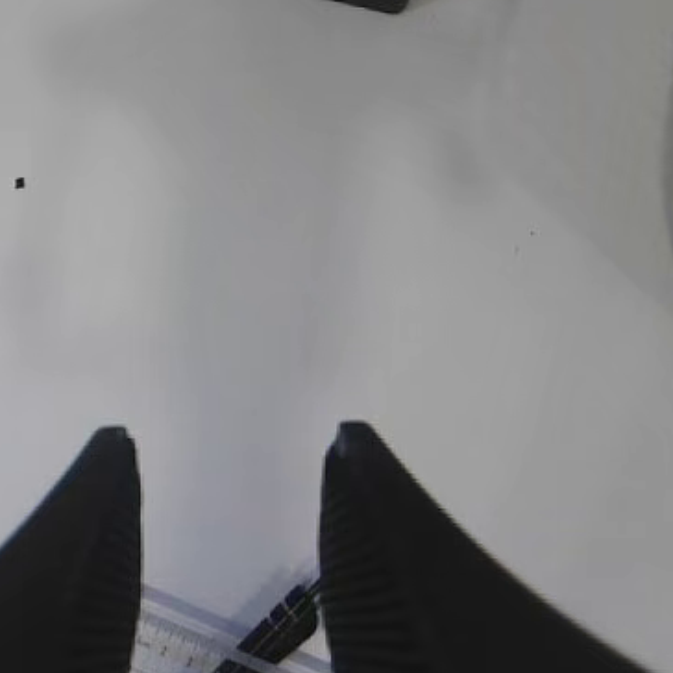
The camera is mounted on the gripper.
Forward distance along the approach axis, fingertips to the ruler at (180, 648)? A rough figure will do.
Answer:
0.15 metres.
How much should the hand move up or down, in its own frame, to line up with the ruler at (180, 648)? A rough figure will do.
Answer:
0.20 metres down.
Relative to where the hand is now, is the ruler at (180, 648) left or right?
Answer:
Left.
